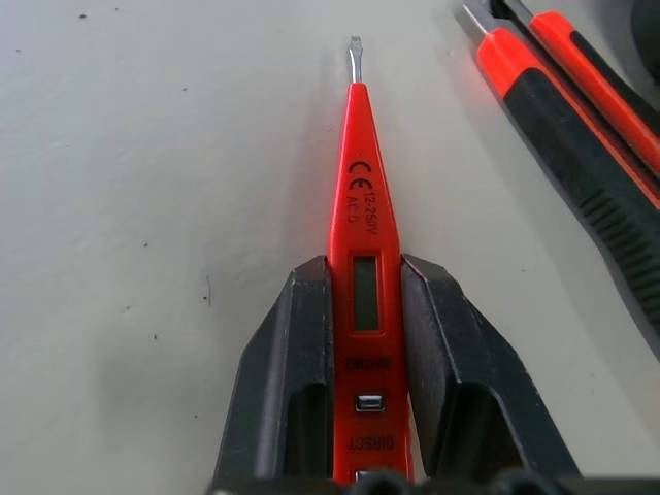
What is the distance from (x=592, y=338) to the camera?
0.348 feet

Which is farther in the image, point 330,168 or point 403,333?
point 330,168

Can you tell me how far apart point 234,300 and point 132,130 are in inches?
2.08

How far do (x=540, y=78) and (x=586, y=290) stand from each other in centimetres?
6.2

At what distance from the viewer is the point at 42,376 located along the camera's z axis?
8.4 centimetres

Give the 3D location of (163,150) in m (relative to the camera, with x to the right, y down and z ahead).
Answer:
(-0.043, -0.025, 0.104)

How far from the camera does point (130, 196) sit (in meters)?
0.10

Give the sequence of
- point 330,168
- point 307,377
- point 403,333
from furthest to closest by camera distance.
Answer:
point 330,168, point 403,333, point 307,377

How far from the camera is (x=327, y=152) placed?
0.11m

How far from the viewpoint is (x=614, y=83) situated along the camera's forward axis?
11.9 centimetres

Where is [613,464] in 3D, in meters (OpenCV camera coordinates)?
(0.068, 0.052, 0.097)

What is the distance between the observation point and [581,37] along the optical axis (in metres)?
0.12

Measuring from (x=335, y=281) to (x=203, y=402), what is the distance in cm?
3.8

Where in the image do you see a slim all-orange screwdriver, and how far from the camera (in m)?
(356,258), 0.089 m

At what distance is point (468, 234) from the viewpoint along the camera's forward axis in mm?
111

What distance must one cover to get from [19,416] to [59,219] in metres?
0.04

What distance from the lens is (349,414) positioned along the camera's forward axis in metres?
0.08

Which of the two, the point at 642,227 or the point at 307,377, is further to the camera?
the point at 642,227
